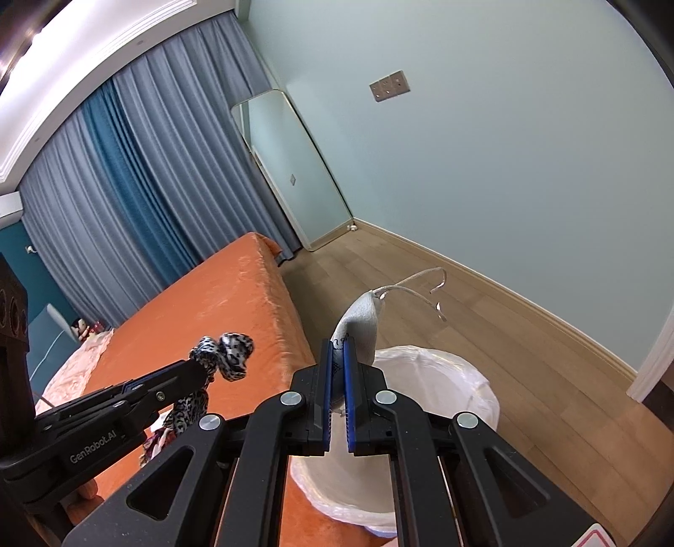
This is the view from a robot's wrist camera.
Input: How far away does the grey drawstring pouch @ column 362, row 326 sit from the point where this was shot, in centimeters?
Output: 12.7 centimeters
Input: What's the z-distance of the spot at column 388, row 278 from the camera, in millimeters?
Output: 1433 millimeters
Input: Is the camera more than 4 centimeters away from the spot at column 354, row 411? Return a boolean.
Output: true
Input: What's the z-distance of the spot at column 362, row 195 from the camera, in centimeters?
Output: 179.9 centimeters
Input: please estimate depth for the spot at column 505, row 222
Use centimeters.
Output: 75.1 centimeters
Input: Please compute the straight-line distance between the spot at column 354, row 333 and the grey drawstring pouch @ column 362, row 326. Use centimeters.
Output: 0.5 centimeters
